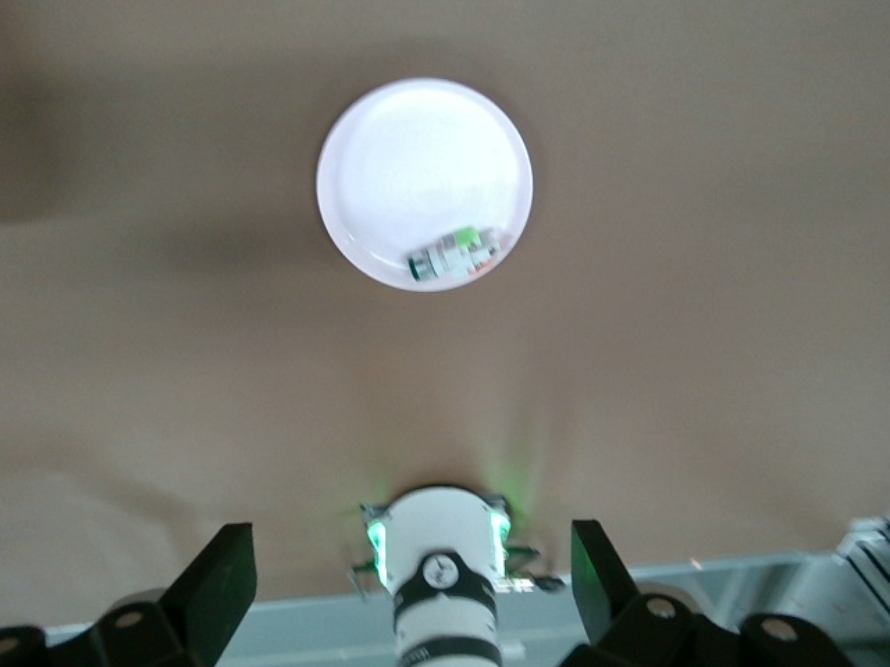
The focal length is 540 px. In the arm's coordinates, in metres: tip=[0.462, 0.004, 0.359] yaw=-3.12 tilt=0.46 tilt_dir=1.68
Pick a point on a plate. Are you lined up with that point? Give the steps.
Plate: pixel (424, 163)
Going straight down, the gripper lands at: (412, 177)
Gap right in the picture ≈ 0.011 m
Gap up in the picture ≈ 0.012 m
Picture right, in the arm's axes = (cos(yaw), sin(yaw)) = (cos(-3.12), sin(-3.12)) = (-1.000, -0.022)
Picture up, in the arm's axes = (-sin(yaw), cos(yaw)) = (0.022, -1.000)
Move = gap right * picture right + gap up * picture up = 0.011 * (-1.000, -0.022) + 0.012 * (0.022, -1.000) = (-0.011, -0.012) m
Goal = tip + move = (0.462, 0.004) + (-0.011, -0.012) = (0.451, -0.008) m
Length of the move = sqrt((-0.011)^2 + (-0.012)^2) = 0.016 m
Lined up (within 0.02 m)? 0.016 < 0.02, so yes
